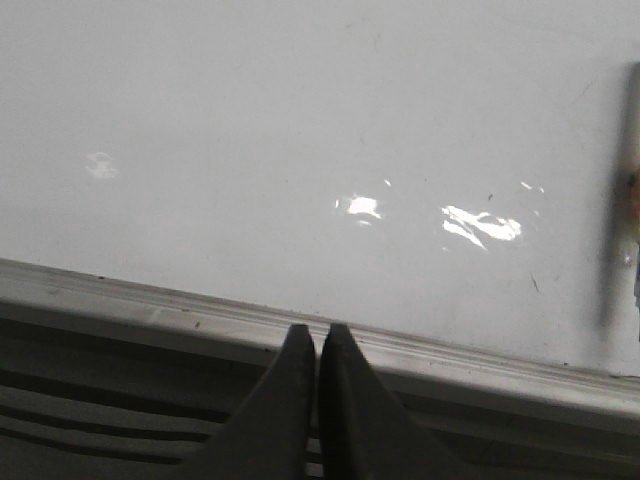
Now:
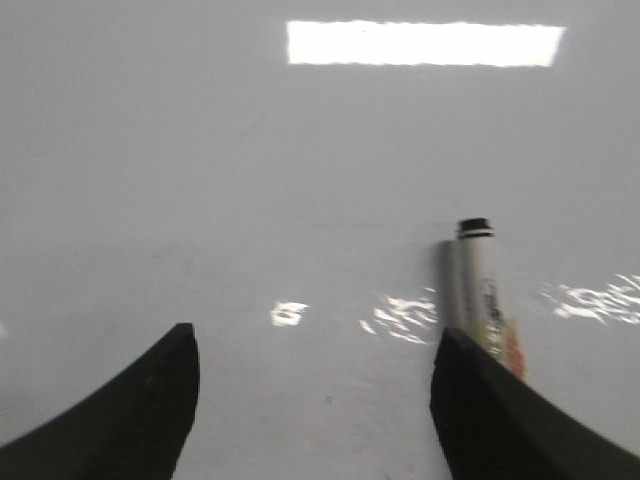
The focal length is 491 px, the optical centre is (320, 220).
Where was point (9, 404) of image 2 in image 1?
[205, 137]
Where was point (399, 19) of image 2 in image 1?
out of view
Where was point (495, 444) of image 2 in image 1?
on the gripper
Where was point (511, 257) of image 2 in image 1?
out of view
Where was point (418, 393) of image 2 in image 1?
[575, 208]
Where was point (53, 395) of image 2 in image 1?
[242, 137]
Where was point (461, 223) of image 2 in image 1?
out of view
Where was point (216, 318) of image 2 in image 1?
[393, 97]
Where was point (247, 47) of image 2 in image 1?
out of view
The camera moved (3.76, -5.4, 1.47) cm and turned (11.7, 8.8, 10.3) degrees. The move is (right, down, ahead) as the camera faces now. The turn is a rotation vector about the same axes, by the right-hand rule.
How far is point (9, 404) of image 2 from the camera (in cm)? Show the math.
In image 1: (205, 137)
Lens distortion: small
Corrected for the turn = (205, 137) rotated by (-11.7, -8.8, -10.3) degrees = (119, 266)
Shift in y = 266 - 404 = -138 px
Pixels from centre = 266 - 220 = 46 px
Depth = (focal length * move down - pixels from centre * move ahead) / shift = (491 * (-5.4) - 46 * 1.47) / (-138) = (-2651.4 - 67.62) / (-138) = -2719.02 / (-138) = 19.7 cm
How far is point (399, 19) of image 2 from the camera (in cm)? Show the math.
In image 1: out of view, so can't triangulate
Depth by eye ≈ 25.3 cm
